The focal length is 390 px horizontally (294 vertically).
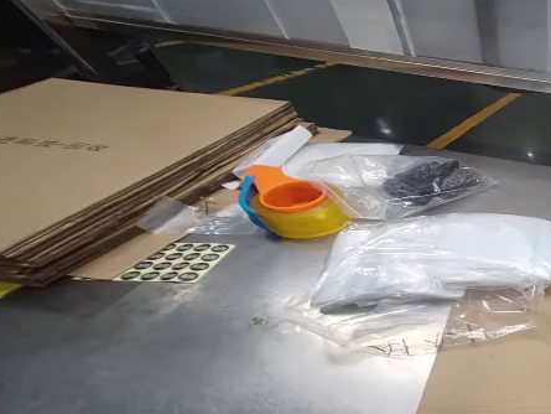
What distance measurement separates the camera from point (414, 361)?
0.401 meters

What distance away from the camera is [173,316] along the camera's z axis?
1.966 ft

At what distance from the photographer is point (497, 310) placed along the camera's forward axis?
0.410 meters

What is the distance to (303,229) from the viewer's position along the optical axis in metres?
0.666

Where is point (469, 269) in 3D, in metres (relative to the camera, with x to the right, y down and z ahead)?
(0.168, 0.077, 0.438)

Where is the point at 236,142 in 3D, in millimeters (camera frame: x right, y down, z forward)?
(-54, -134, 877)

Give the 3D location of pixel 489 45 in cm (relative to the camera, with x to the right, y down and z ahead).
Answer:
(25.9, -32.6, 61.1)

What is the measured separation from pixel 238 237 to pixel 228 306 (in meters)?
0.165

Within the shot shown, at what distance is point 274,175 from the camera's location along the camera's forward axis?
73.7 cm

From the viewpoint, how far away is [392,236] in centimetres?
54.1

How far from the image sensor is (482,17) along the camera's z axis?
59.4 cm

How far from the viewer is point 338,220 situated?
2.147 feet

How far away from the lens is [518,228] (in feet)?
1.591

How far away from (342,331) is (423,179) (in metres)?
0.312
